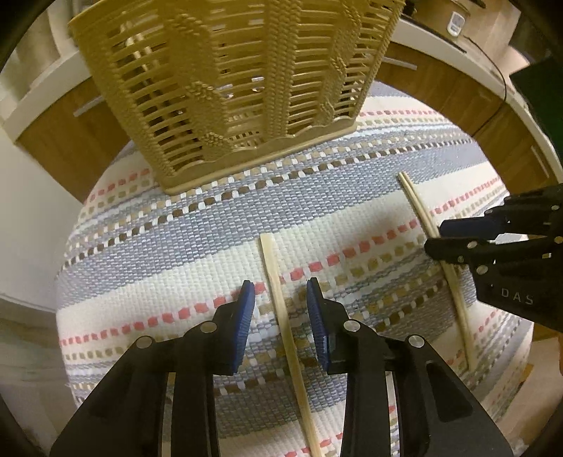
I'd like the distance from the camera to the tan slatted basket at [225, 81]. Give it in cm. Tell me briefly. Estimated at 8.7 cm.
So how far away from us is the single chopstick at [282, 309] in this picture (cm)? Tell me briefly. Maybe 12.7 cm.
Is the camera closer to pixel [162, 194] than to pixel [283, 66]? Nope.
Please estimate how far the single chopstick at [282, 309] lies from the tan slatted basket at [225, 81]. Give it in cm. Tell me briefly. Around 13.3 cm, point to point.
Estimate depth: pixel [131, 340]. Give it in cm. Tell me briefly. I'd say 11.1 cm.
